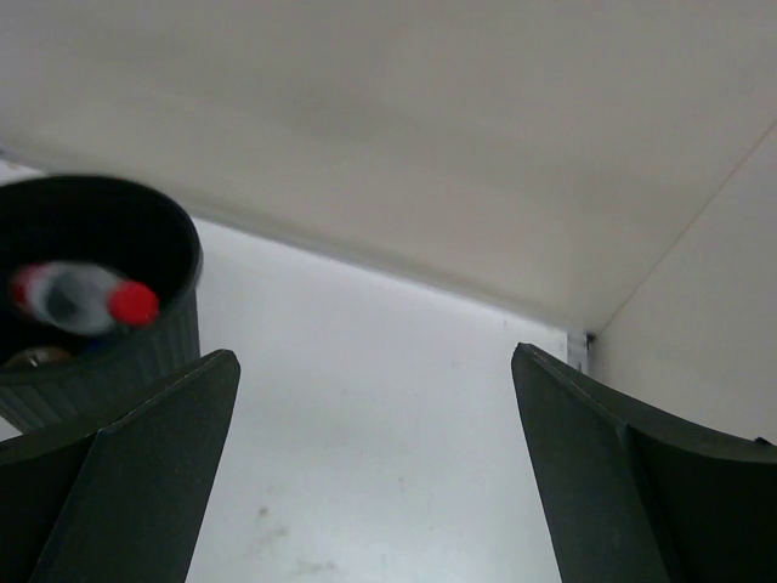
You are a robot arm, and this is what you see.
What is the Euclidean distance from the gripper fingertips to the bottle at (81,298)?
The fingertips are 40.0 cm from the bottle at (81,298).
